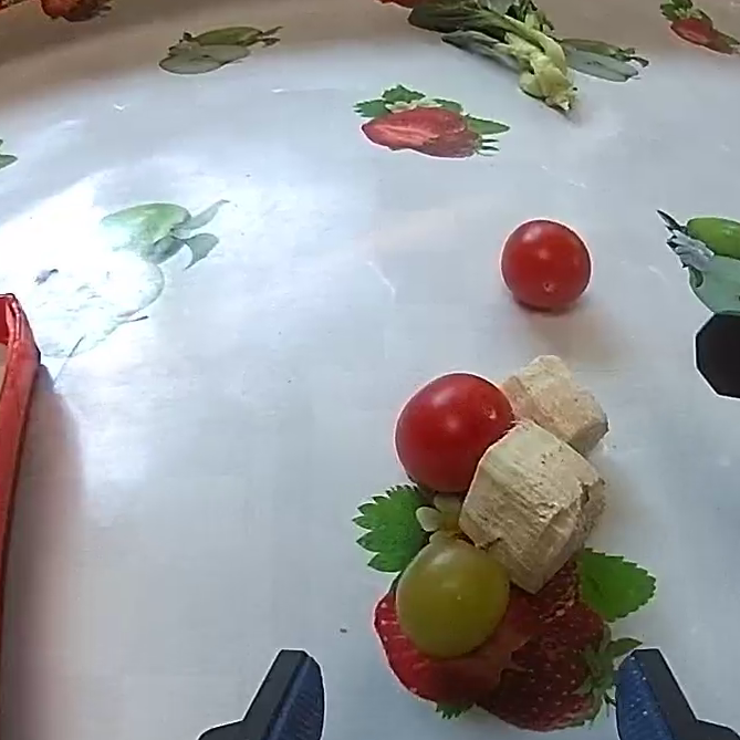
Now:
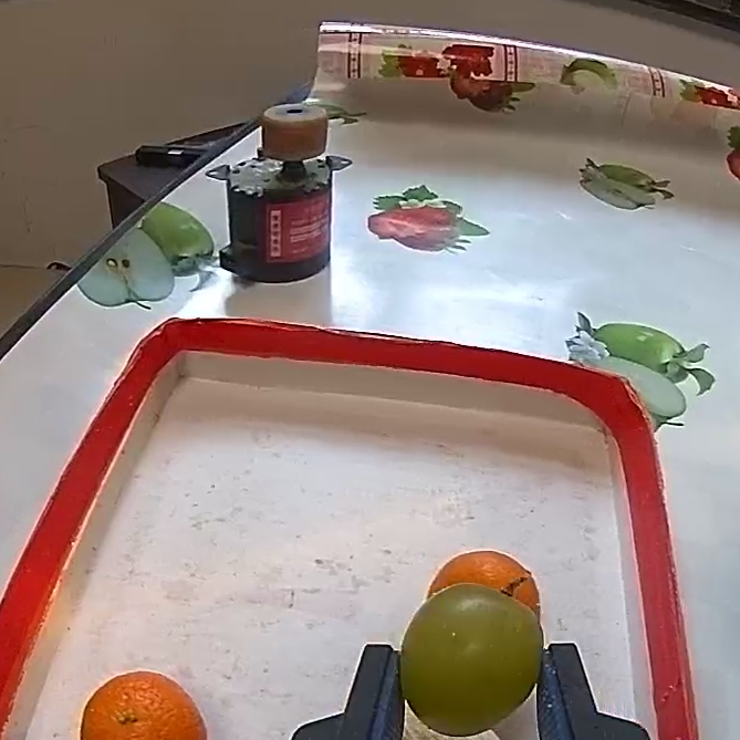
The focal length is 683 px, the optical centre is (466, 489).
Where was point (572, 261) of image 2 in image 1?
[107, 155]
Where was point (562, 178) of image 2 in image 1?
[141, 64]
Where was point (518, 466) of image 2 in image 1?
out of view
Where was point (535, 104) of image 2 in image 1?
out of view
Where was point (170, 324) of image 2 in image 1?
out of view
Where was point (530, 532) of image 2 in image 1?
out of view
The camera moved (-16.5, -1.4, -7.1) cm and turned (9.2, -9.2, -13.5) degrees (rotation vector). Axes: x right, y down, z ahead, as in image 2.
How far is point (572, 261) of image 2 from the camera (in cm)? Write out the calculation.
Same point in image 1: (107, 155)
Lens distortion: too large to triangulate
Depth ≈ 40.1 cm
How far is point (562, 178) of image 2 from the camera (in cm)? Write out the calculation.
Same point in image 1: (141, 64)
Lens distortion: too large to triangulate
Depth ≈ 49.3 cm
